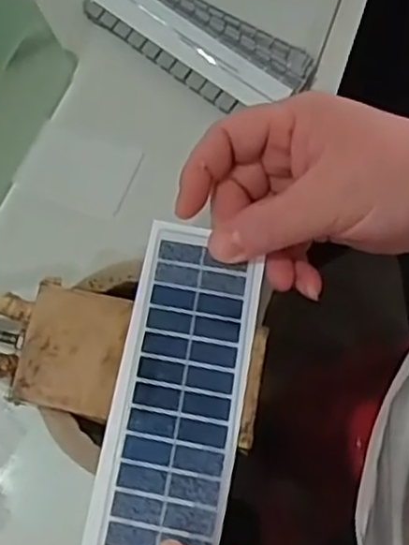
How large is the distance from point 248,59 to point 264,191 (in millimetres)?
97

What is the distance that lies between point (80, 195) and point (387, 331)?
0.425 metres

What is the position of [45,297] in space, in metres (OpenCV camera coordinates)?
(-0.069, 0.011, 0.295)

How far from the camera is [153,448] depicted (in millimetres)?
272

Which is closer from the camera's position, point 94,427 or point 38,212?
point 94,427

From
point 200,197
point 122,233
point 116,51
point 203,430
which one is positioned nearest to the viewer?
point 203,430

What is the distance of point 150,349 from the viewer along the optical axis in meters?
0.287

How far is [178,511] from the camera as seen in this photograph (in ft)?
0.867

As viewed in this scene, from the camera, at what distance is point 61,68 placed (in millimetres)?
375

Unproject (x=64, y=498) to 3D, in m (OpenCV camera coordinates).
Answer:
(-0.063, 0.100, 0.308)

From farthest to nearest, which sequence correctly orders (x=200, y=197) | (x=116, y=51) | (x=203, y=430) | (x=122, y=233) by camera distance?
(x=116, y=51) → (x=122, y=233) → (x=200, y=197) → (x=203, y=430)

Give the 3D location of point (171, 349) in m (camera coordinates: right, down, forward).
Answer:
(-0.014, 0.032, 0.288)

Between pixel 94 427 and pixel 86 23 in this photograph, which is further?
pixel 86 23

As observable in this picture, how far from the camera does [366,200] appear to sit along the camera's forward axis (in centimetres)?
27.9

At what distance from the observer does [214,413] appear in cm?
28.0

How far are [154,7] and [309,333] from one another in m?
0.400

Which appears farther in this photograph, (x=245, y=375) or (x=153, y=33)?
(x=153, y=33)

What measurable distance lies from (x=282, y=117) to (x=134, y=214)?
100mm

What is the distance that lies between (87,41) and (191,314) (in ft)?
0.628

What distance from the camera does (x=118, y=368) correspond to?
0.287 metres

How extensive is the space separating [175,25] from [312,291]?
179 mm

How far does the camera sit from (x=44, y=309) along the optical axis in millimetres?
293

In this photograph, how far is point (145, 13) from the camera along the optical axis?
0.384 meters
